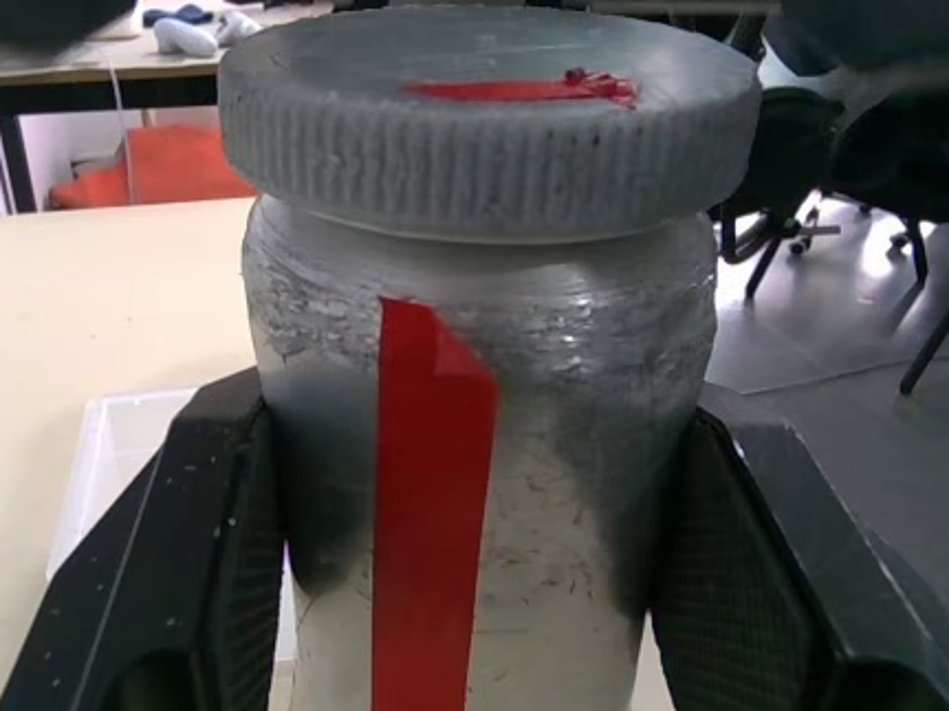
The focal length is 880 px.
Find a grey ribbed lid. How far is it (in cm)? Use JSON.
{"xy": [331, 135], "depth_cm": 6.4}
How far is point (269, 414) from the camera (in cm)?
8.4
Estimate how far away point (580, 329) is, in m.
0.07
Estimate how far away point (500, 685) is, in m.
0.08
